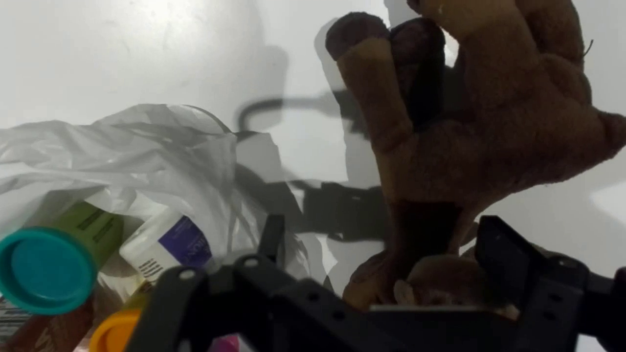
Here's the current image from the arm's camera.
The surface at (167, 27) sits 0.204 metres from the camera.
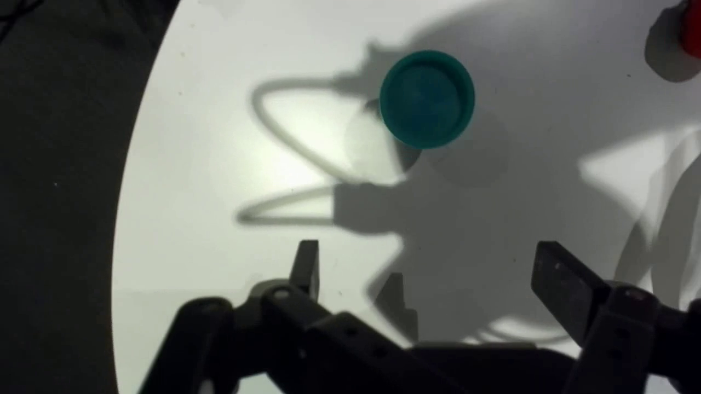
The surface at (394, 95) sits 0.223 metres from the camera.
